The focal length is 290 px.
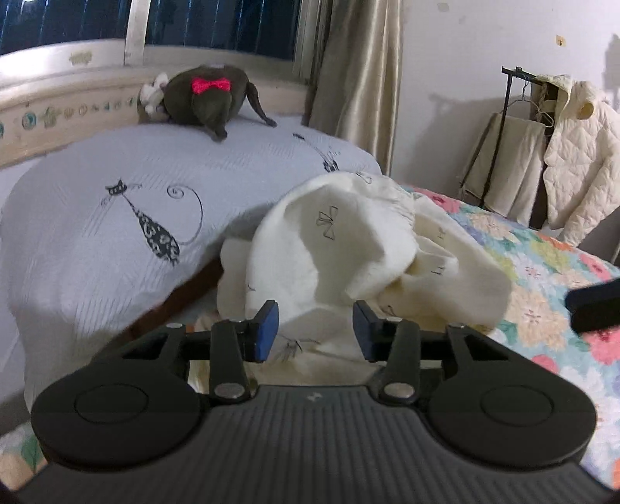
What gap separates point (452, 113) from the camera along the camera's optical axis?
1.14 m

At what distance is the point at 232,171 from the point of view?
1.086ft

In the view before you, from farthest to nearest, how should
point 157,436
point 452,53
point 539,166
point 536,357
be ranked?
point 452,53 > point 539,166 > point 536,357 > point 157,436

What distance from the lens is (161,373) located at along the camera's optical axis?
6.1 centimetres

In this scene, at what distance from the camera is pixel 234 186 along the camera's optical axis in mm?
315

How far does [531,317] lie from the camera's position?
374mm

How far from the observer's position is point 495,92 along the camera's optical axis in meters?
1.00

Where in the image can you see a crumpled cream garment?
[348, 247]

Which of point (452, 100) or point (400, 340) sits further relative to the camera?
point (452, 100)

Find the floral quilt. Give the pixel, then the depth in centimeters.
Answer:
(543, 279), 47.5 centimeters

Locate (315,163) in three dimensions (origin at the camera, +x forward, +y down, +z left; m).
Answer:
(0.436, -0.122, -0.005)

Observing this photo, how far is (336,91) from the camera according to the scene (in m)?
0.79

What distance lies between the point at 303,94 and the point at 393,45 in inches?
15.38

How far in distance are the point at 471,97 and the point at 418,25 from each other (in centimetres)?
43.2

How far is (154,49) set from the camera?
441 millimetres

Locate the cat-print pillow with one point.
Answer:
(116, 217)

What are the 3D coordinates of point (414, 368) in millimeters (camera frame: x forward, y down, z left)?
(68, 33, -27)

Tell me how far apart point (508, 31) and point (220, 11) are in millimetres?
1233

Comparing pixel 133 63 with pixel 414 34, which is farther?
pixel 414 34

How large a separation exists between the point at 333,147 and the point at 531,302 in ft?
1.54
